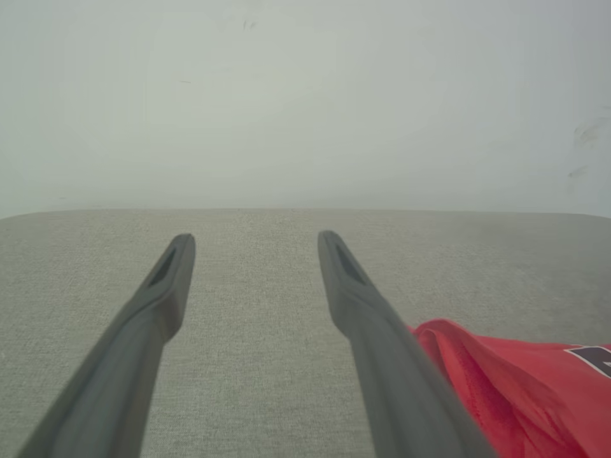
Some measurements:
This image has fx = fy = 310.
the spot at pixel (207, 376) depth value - 228 millimeters
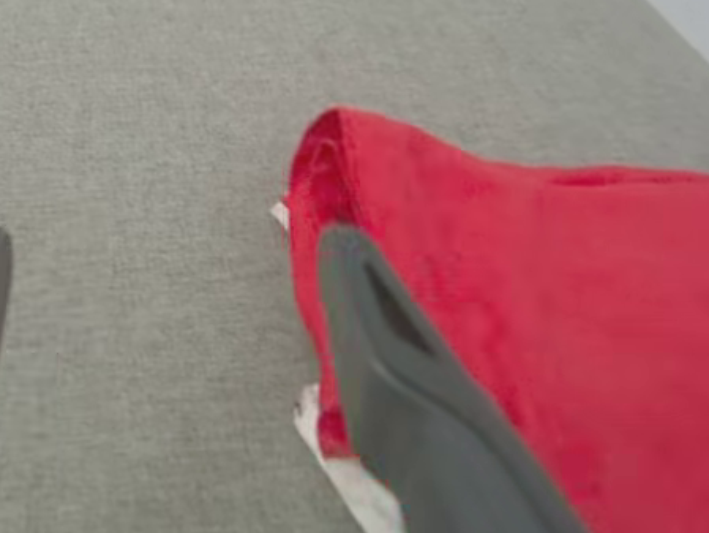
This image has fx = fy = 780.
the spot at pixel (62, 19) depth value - 295 millimeters
